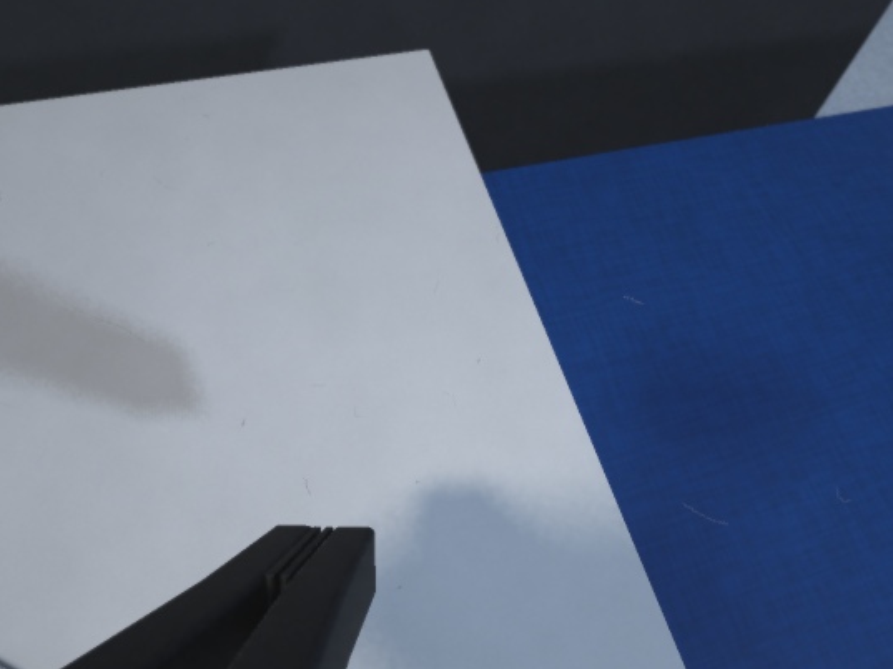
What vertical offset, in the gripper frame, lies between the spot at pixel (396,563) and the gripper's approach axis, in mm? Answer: down by 26mm
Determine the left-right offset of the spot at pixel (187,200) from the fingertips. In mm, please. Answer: left by 89mm
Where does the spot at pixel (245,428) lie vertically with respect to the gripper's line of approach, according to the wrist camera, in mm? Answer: up by 12mm
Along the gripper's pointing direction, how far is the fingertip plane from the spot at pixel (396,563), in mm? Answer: 58mm
